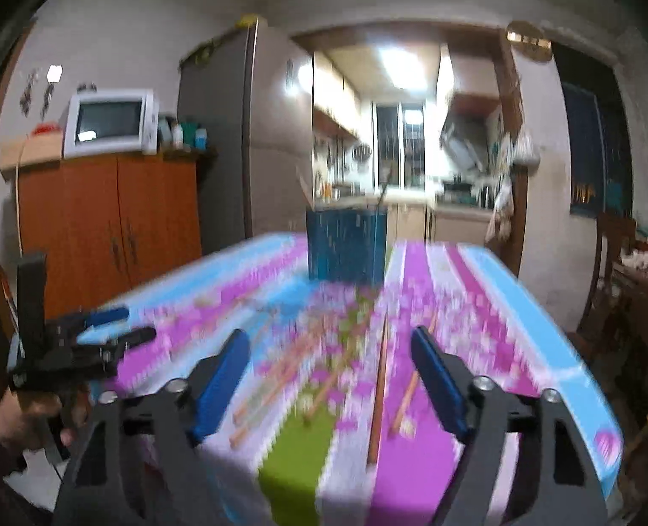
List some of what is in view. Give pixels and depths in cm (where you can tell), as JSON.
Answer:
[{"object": "grey fridge", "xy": [227, 134], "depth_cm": 102.7}, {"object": "holder", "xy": [347, 246], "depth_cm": 44.7}, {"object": "white microwave", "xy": [110, 122]}, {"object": "orange cabinet", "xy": [108, 224], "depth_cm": 66.9}]

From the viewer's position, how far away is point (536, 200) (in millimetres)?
1127

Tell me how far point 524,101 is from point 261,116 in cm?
151.4

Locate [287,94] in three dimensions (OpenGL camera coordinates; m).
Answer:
(-0.192, 0.877, -1.142)

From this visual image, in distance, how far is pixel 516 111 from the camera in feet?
3.387

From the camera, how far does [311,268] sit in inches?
19.47

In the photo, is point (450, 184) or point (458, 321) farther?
point (450, 184)

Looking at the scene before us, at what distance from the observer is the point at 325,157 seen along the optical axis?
10.460ft

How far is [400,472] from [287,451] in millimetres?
84

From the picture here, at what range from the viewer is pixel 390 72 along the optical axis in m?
2.342

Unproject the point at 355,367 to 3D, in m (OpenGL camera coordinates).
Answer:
(0.032, -0.108, -0.254)

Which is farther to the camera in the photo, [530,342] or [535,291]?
[535,291]

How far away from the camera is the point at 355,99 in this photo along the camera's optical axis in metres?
3.000

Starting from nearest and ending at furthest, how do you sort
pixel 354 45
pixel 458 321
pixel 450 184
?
pixel 458 321 → pixel 354 45 → pixel 450 184

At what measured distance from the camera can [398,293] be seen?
433 mm

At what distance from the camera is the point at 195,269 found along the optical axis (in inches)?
23.21

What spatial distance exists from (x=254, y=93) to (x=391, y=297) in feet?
3.402

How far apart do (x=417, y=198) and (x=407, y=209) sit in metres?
0.243
